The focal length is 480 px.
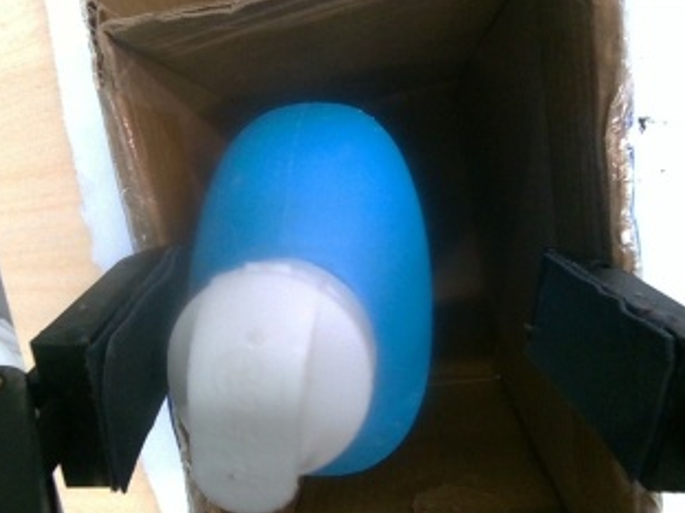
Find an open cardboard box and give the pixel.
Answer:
[551, 135]

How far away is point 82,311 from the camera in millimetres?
70

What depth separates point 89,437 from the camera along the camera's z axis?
65mm

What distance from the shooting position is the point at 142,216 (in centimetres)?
9.0

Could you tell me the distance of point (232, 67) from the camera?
0.129 metres

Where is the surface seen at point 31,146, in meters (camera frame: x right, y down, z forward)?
(-0.196, -0.070, 0.289)

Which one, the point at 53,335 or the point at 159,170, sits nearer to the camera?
the point at 53,335

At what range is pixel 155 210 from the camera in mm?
93

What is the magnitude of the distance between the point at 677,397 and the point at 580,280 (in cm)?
2.2

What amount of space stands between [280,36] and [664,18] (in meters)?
0.210

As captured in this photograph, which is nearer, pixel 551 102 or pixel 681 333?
pixel 681 333

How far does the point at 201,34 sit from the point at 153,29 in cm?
1.1

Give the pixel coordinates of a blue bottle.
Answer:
[320, 258]

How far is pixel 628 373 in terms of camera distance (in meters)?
0.072

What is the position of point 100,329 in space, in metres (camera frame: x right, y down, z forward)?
(-0.035, 0.010, 0.066)

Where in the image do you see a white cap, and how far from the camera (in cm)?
[258, 379], 6.0 cm

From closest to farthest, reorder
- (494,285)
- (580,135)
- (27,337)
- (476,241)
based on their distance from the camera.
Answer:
(580,135) < (494,285) < (476,241) < (27,337)

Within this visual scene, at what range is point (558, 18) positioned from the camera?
0.103m

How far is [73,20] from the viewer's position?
0.268 m
